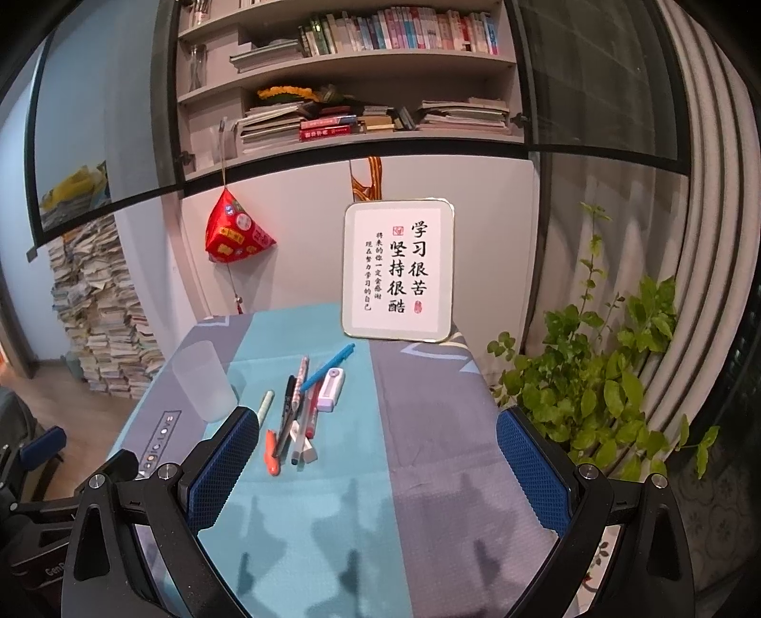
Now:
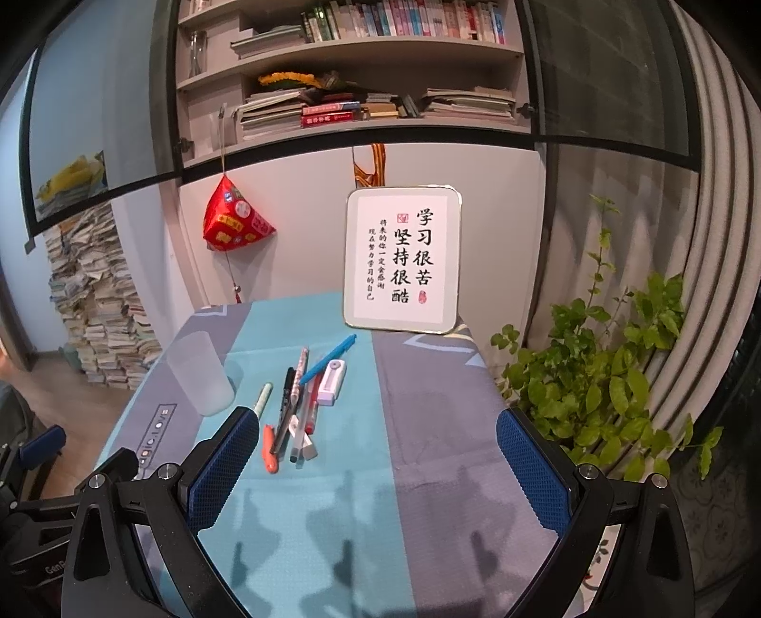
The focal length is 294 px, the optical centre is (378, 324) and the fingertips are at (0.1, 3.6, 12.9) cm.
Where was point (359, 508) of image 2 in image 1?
[364, 516]
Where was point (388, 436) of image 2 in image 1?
[385, 440]
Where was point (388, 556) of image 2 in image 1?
[389, 557]
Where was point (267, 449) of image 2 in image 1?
[269, 453]
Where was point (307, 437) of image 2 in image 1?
[308, 441]
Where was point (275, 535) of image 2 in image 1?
[280, 543]
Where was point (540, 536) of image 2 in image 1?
[541, 539]
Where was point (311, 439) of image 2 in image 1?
[311, 443]
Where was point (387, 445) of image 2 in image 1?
[384, 449]
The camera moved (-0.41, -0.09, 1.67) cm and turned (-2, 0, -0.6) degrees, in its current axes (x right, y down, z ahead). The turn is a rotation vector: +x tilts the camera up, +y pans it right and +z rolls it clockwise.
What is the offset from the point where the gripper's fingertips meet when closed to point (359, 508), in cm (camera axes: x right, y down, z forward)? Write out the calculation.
Match in image 1: (364, 516)
Lens distortion: too large to triangulate
Estimated depth ≈ 23.9 cm
Right of the camera ≈ -1.8 cm
Down from the camera ≈ 17.5 cm
From the fingertips = (right, down, depth) - fingertips = (-1.8, 17.5, 23.9) - (0.1, 3.6, 12.9) = (-1.9, 13.9, 11.0) cm
Between the fingers? no
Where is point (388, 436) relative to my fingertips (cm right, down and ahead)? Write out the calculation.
Match in image 1: (385, 440)
Lens distortion: small
With the camera's turn undone = (385, 440) rotated by (2, 0, 0.6) degrees = (384, 428)
Shift in y = 428 - 436 = -8 px, too small to triangulate
Estimated depth ≈ 31.2 cm
Right of the camera ≈ 1.2 cm
Down from the camera ≈ 12.5 cm
From the fingertips = (right, down, depth) - fingertips = (1.2, 12.5, 31.2) - (0.1, 3.6, 12.9) = (1.1, 8.9, 18.3) cm
Between the fingers? no
